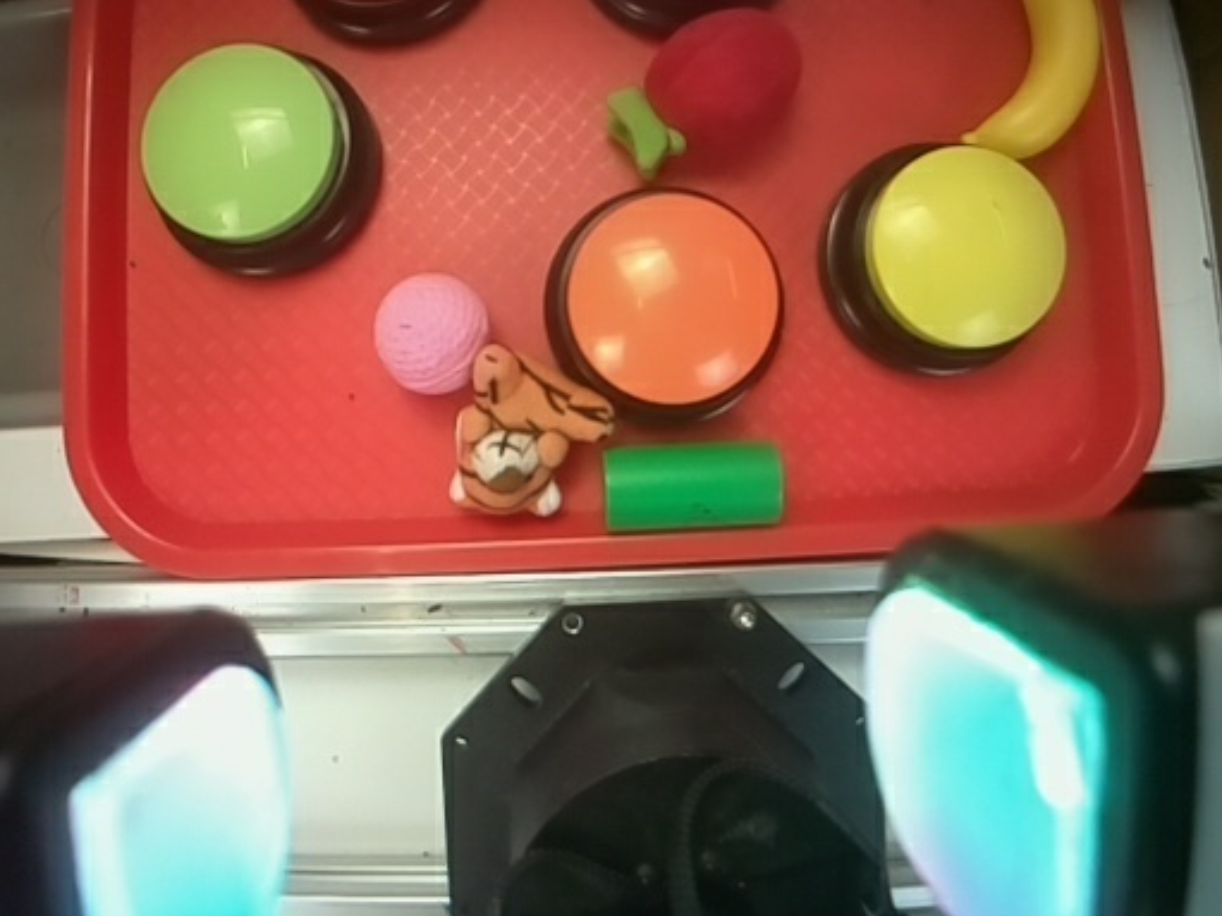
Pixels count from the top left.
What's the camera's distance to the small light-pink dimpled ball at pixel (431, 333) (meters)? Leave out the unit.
0.263
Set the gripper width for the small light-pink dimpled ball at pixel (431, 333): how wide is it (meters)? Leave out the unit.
0.036
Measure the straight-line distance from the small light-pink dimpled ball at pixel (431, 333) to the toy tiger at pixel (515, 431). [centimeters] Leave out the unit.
4.4
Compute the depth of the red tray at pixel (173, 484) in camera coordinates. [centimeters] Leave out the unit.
29.0
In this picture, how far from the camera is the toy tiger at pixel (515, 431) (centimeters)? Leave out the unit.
27.1
